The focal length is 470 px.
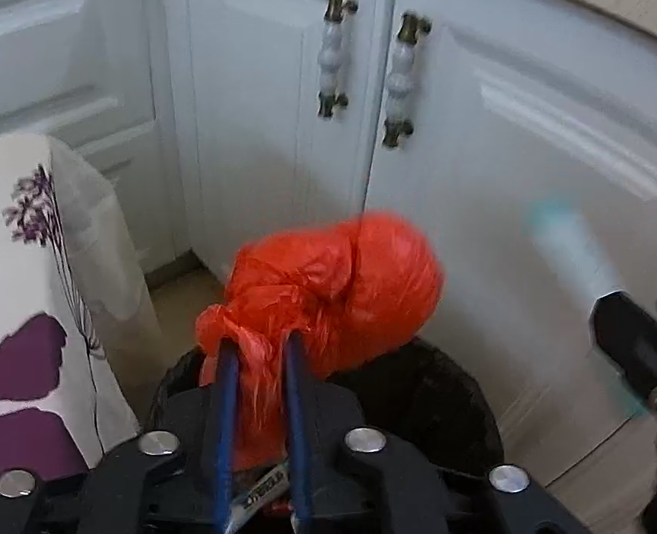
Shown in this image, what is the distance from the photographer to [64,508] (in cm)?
6.2

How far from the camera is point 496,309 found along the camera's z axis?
40.9cm

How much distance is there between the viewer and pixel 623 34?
218 mm

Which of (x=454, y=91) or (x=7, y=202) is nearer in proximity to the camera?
(x=7, y=202)

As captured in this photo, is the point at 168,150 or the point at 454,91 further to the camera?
the point at 168,150

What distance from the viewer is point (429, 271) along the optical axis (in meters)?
0.13

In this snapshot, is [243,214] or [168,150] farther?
[168,150]

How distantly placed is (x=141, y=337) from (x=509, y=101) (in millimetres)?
414

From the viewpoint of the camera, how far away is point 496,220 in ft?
1.21

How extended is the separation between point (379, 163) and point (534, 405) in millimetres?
284

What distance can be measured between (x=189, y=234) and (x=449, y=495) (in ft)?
2.89

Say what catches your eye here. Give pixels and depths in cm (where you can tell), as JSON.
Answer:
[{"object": "black trash bin", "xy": [443, 402], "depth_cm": 39.7}, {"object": "blurred tube", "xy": [566, 250]}, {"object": "knotted red plastic bag", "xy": [329, 288], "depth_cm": 12.5}]

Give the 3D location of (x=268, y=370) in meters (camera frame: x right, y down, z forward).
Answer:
(-0.014, 0.025, 0.111)

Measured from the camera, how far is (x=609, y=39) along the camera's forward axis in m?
0.23

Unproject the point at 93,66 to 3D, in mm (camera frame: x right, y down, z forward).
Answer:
(-327, -284, 555)

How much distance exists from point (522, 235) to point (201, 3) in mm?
468

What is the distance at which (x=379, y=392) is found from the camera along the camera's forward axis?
438 millimetres

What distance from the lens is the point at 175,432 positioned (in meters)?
0.08
